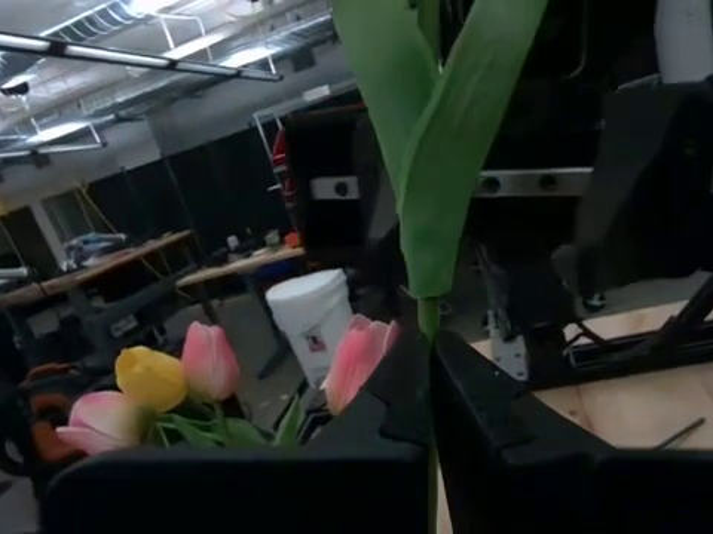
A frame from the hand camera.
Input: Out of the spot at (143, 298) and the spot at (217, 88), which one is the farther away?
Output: The spot at (217, 88)
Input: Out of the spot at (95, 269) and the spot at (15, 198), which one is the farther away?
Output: The spot at (15, 198)
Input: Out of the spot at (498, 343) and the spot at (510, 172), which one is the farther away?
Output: The spot at (498, 343)
